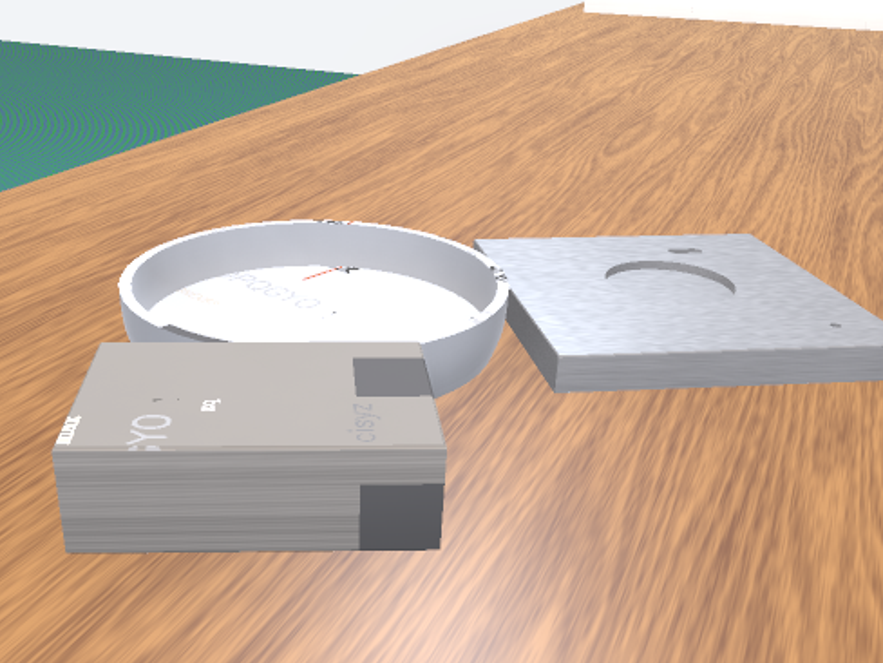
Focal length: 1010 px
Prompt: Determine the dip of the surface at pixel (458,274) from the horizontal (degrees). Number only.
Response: 84

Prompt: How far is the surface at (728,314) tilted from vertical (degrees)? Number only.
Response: 90

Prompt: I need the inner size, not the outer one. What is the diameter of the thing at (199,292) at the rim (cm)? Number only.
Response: 14

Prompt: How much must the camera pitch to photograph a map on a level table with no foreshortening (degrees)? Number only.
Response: 68

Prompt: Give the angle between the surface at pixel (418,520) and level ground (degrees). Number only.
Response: 90

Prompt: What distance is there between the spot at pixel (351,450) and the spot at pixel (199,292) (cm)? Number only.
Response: 19

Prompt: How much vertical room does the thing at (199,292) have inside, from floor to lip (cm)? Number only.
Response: 2

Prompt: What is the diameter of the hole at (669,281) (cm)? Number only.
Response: 5

